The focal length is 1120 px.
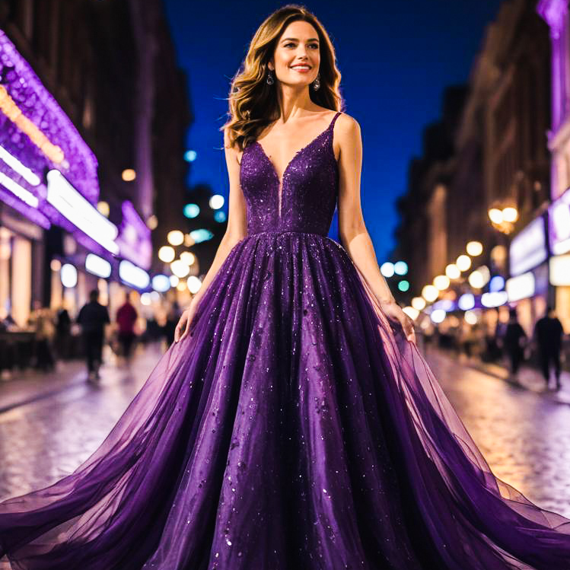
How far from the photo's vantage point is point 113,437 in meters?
4.26

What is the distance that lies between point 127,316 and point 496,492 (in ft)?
90.0

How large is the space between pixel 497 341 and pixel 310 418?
36304 mm

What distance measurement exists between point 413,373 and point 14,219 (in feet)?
89.8

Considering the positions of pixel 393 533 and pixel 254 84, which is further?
pixel 254 84

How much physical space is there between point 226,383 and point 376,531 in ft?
2.39

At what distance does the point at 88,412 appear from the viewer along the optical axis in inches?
606

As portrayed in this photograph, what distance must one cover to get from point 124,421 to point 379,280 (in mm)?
1118

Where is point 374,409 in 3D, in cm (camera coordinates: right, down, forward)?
(32, 44, 396)

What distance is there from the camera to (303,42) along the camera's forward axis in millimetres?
4444

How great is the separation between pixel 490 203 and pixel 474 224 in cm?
959

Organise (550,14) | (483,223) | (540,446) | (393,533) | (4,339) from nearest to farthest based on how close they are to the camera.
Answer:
1. (393,533)
2. (540,446)
3. (4,339)
4. (550,14)
5. (483,223)

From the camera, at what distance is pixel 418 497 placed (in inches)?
153

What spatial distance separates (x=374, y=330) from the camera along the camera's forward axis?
165 inches

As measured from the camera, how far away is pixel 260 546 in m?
3.55

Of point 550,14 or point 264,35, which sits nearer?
point 264,35

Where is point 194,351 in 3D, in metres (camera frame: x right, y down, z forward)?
(-0.34, 0.25, 4.16)

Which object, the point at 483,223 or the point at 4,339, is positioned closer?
the point at 4,339

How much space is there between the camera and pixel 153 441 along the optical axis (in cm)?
409

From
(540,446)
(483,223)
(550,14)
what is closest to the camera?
(540,446)

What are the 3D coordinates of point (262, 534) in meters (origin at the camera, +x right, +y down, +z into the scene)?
(-0.07, 0.80, 3.58)

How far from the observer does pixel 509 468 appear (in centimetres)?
942

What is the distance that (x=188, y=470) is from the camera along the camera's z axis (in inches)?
153
